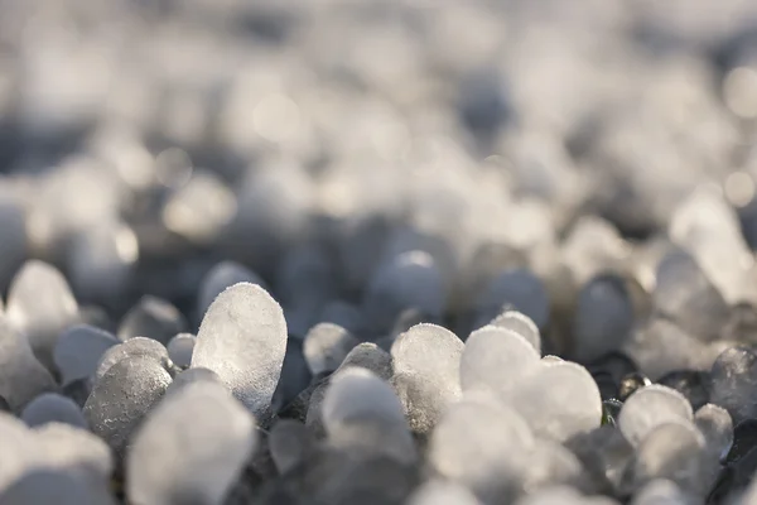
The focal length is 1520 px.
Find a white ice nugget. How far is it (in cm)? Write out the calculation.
Pixel: (244, 344)
Edge pixels: (235, 284), (261, 421)
Size in pixels = √((261 − 235)² + (421 − 284)²) = 139 px
Physical size ≈ 3.0 cm
Distance = focal length × physical size / size in pixels = 1520 × 3.0 / 139 = 32.8 cm
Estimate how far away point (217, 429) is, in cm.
27.8
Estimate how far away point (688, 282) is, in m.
0.412
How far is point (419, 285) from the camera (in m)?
0.424
